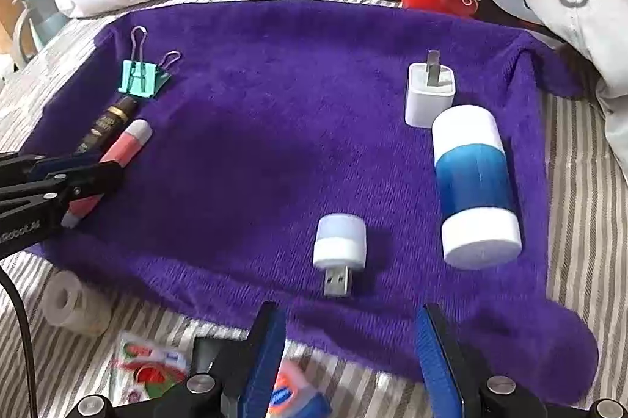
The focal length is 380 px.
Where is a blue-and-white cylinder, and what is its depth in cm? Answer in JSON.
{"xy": [475, 193], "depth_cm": 15.4}
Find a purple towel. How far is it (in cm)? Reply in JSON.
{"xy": [252, 144], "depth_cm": 21.4}
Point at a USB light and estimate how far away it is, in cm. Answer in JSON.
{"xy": [339, 245], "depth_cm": 15.8}
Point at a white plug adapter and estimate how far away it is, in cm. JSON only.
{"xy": [430, 95], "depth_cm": 19.2}
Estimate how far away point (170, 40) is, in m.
0.261
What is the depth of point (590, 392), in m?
0.142
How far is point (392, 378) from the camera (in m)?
0.153
